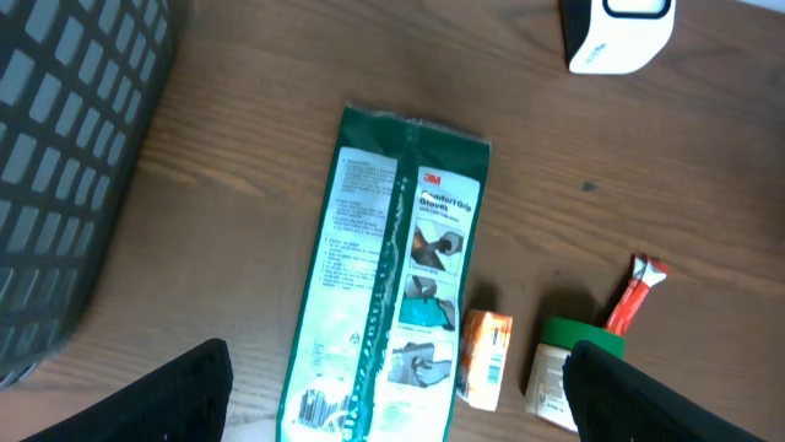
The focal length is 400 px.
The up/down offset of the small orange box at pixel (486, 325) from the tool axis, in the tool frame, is 15 centimetres down.
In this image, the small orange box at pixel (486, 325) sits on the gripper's right.
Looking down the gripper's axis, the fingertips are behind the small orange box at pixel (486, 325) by 18 centimetres.
